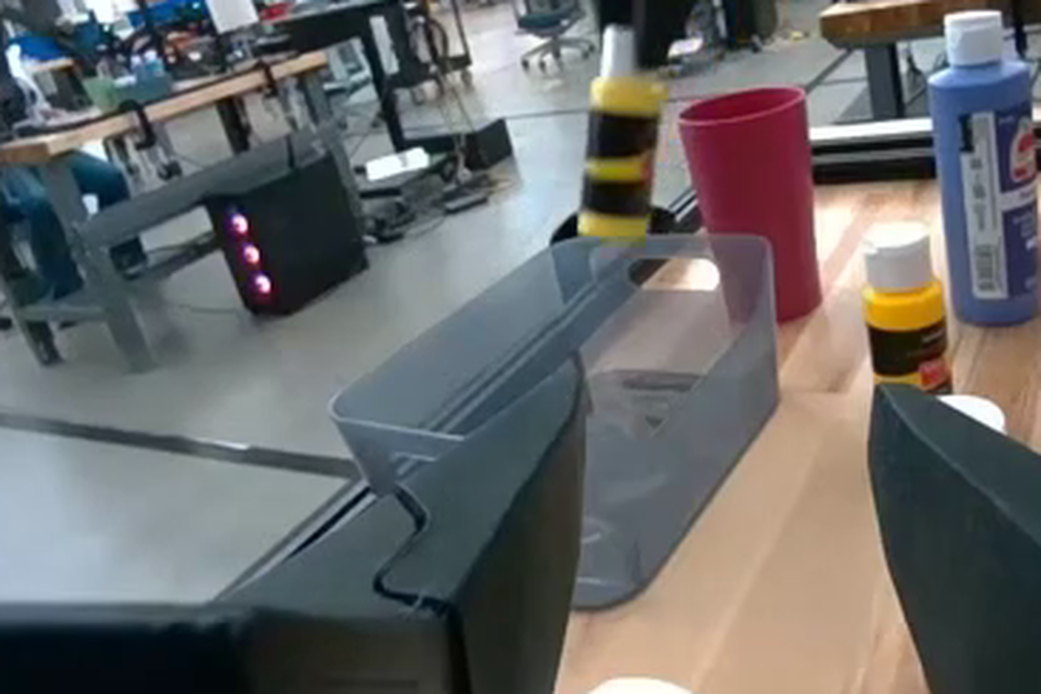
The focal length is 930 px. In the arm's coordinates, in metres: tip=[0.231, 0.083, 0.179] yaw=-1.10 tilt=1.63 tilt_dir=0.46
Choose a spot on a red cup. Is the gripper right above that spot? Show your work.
Red cup: at (743, 129)
Spot straight below the gripper: below the image
Offset right in the image ≈ 0.033 m
Offset up in the image ≈ 0.412 m
Image right, in the arm's axes = (cos(yaw), sin(yaw)) = (cos(-1.10), sin(-1.10)) = (0.454, -0.891)
Image up, in the arm's axes = (-sin(yaw), cos(yaw)) = (0.891, 0.454)
Move = offset right * image right + offset up * image up = 0.033 * (0.454, -0.891) + 0.412 * (0.891, 0.454) = (0.382, 0.158) m
Target = tip + move = (0.231, 0.083) + (0.382, 0.158) = (0.613, 0.241) m
Length of the move = sqrt(0.382^2 + 0.158^2) = 0.413 m
Lined up (within 0.02 m)? 0.413 >= 0.02, so no
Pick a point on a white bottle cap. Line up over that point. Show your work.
White bottle cap: at (971, 29)
Spot straight below the gripper: below the image
Offset right in the image ≈ 0.151 m
Offset up in the image ≈ 0.376 m
Image right, in the arm's axes = (cos(yaw), sin(yaw)) = (cos(-1.10), sin(-1.10)) = (0.454, -0.891)
Image up, in the arm's axes = (-sin(yaw), cos(yaw)) = (0.891, 0.454)
Move = offset right * image right + offset up * image up = 0.151 * (0.454, -0.891) + 0.376 * (0.891, 0.454) = (0.404, 0.036) m
Target = tip + move = (0.231, 0.083) + (0.404, 0.036) = (0.635, 0.119) m
Length of the move = sqrt(0.404^2 + 0.036^2) = 0.406 m
Lined up before moving (within 0.02 m)? 0.406 >= 0.02, so no
